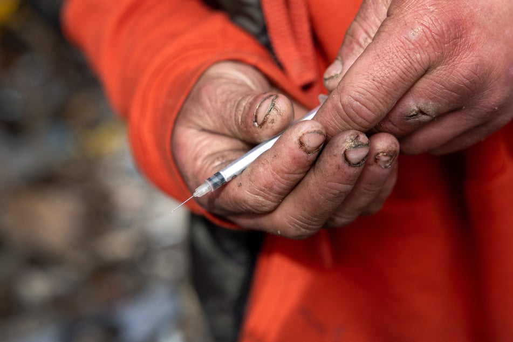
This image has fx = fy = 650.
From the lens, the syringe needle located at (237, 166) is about thirty-two centimetres away.
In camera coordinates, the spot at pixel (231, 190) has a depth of thirty-two centimetres.
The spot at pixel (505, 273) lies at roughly thirty-three centimetres from the camera.
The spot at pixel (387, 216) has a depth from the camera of thirty-six centimetres.
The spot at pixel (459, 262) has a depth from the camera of thirty-six centimetres.
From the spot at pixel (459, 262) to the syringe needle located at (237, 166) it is fourteen centimetres.
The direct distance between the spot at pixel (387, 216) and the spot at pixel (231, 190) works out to nine centimetres.
